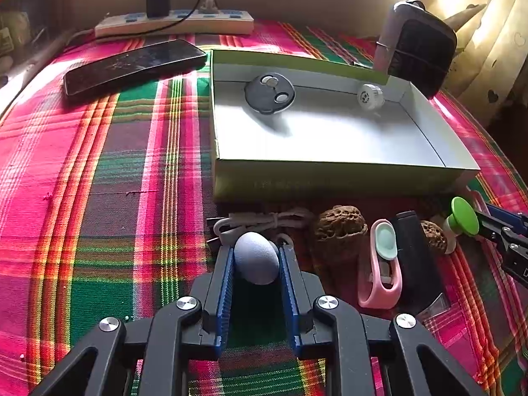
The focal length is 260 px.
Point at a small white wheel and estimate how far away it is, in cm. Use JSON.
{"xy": [371, 96], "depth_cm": 23.3}
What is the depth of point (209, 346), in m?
0.062
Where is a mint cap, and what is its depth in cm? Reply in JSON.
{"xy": [386, 241], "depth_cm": 12.5}
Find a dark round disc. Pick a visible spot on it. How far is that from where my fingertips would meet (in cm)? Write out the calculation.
Where the fingertips would meet: pixel (254, 254), depth ≈ 13.1 cm
Dark round disc: pixel (269, 93), depth ≈ 20.5 cm
Ahead = object depth − fingertip depth = 20.5 − 13.1 = 7.4 cm
Right of the fingertips ≈ 1.3 cm
Down from the fingertips ≈ -11.4 cm
Straight-line distance = √(ahead² + right² + down²) = √(7.4² + 1.3² + (-11.4)²) = 13.7 cm
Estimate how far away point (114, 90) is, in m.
0.211
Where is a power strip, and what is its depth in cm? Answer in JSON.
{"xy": [220, 25], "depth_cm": 33.6}
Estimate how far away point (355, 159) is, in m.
0.197
